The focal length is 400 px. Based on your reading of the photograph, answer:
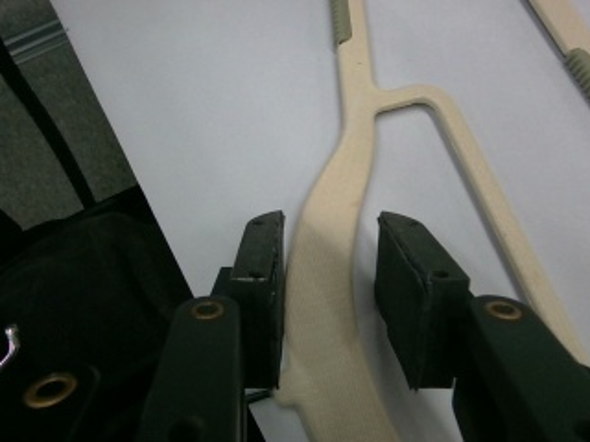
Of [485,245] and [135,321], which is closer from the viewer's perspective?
[485,245]

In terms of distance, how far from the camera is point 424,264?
73 mm

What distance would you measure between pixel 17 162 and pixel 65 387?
1.067 metres

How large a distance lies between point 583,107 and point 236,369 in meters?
0.139

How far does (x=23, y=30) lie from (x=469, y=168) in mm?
1253

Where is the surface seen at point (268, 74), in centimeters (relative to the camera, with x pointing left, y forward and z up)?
(0.9, 14.0, 5.1)

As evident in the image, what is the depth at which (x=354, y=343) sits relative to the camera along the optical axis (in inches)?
3.49

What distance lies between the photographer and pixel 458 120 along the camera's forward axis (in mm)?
126

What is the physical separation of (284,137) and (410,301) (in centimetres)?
7.4

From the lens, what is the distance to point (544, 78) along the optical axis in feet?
0.440

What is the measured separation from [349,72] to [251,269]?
0.291 feet

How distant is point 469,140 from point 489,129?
0.010 m

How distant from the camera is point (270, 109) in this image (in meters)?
0.134

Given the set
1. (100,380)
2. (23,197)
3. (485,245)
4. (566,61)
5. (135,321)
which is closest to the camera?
(100,380)

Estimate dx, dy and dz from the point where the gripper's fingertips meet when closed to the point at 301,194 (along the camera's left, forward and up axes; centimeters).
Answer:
(0.8, 1.0, 1.4)

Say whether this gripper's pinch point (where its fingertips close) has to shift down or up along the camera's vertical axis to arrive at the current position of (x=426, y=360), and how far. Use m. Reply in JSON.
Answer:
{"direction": "down", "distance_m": 0.019}

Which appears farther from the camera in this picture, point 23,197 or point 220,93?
point 23,197

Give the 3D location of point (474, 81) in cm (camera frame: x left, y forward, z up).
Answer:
(-6.1, 13.5, 4.7)

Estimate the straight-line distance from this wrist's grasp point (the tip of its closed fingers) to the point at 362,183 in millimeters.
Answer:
22

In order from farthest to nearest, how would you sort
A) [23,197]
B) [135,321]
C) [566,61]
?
[23,197]
[135,321]
[566,61]

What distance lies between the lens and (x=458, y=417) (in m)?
0.069

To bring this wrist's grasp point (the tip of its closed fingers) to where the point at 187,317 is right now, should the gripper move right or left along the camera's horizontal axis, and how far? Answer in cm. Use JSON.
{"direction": "left", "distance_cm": 2.7}

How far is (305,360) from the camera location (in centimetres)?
8.9

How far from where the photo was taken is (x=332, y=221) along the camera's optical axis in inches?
4.39

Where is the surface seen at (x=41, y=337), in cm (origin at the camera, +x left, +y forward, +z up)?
(13.1, 20.7, -6.1)

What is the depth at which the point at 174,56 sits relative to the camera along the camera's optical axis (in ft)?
0.476

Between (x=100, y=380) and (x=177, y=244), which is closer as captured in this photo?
(x=100, y=380)
